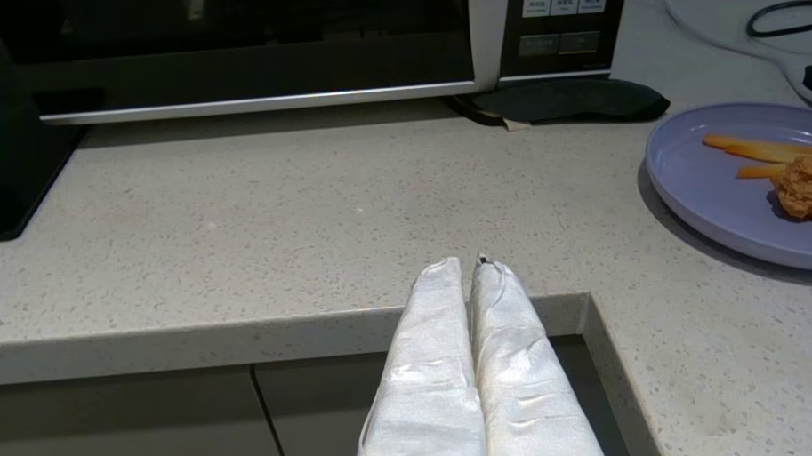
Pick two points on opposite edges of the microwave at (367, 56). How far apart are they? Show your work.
Physical size ≈ 48.2 cm
Opposite edges: (11, 56), (612, 56)
Size in pixels = 612 - 11 = 601 px
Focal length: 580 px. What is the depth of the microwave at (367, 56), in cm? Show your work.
Depth = focal length · physical size / size in pixels = 580 · 48.2 / 601 = 46.5 cm
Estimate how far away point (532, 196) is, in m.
0.43
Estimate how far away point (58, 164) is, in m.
0.48
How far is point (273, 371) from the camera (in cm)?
38.0
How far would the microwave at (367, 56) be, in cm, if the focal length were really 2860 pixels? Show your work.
Depth = focal length · physical size / size in pixels = 2860 · 48.2 / 601 = 229.4 cm
